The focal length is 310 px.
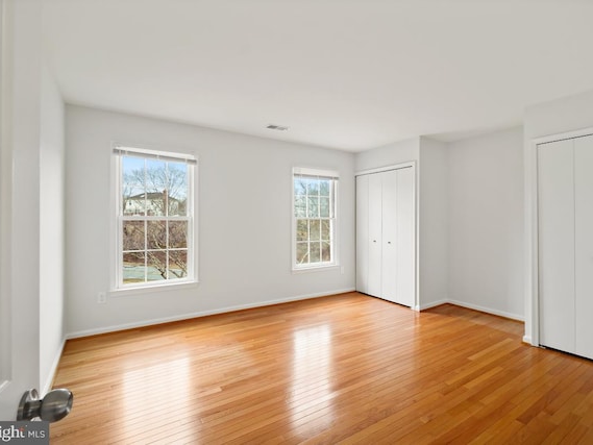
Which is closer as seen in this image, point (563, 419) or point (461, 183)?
point (563, 419)

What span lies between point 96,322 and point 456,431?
12.0 feet

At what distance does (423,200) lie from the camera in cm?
454

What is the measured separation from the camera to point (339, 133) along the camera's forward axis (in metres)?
4.42

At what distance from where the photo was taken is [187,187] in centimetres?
418

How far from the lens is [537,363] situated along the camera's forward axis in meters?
2.79

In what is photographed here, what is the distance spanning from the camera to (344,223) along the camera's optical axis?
5.53 metres

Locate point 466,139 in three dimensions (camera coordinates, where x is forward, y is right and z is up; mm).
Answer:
(4567, 2533, 1241)

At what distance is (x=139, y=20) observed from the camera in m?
2.00

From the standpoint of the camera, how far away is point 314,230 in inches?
209

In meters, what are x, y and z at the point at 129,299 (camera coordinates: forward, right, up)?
(3.79, -1.95, -0.90)

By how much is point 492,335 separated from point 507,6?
3.22 m

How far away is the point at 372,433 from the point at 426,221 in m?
3.31

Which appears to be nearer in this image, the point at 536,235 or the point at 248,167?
the point at 536,235

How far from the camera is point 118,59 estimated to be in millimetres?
2488

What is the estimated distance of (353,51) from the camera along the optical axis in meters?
2.27

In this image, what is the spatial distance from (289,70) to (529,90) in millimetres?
2255

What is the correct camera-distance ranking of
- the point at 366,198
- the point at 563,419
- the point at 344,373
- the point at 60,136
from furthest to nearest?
the point at 366,198
the point at 60,136
the point at 344,373
the point at 563,419

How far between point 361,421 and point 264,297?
2849 mm

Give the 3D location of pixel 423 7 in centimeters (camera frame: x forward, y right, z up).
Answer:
(180, 74, 125)

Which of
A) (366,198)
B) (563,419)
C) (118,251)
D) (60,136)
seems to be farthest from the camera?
(366,198)

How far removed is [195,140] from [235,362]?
9.07 feet
